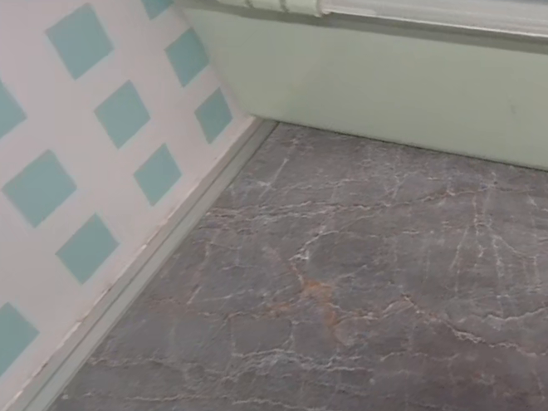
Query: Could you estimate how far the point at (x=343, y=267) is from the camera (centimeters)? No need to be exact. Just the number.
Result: 30
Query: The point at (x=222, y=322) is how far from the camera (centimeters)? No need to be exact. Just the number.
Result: 30
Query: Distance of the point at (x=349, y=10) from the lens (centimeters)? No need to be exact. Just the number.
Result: 25
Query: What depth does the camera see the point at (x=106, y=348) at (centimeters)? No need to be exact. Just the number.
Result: 32
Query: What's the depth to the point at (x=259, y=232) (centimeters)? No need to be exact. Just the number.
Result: 33
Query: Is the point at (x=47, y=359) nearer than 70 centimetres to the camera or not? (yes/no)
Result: Yes
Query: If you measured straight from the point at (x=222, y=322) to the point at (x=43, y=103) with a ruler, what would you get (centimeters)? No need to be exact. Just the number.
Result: 15
